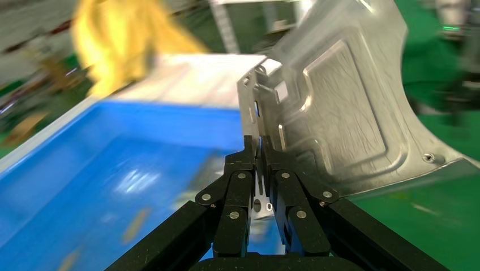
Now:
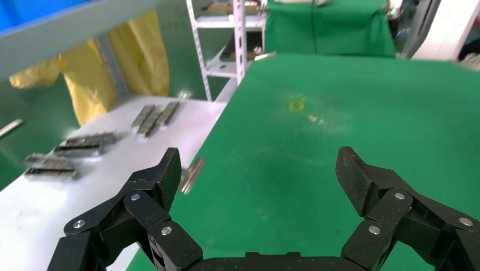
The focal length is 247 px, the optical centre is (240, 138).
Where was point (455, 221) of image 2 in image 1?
on the gripper
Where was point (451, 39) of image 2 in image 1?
out of view
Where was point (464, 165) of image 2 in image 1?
out of view
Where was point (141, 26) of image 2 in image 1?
hidden
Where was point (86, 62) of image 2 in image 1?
hidden
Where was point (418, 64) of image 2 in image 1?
out of view
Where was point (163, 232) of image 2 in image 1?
on the gripper
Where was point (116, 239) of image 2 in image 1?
on the gripper
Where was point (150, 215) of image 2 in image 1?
on the gripper
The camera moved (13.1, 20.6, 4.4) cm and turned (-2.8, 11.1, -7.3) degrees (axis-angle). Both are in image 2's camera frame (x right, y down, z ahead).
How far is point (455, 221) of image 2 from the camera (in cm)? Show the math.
Same point in image 1: it moves with the camera, so can't triangulate
Depth ≈ 9.0 cm
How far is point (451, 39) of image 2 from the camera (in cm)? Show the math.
Same point in image 1: out of view, so can't triangulate
Depth ≈ 150.9 cm
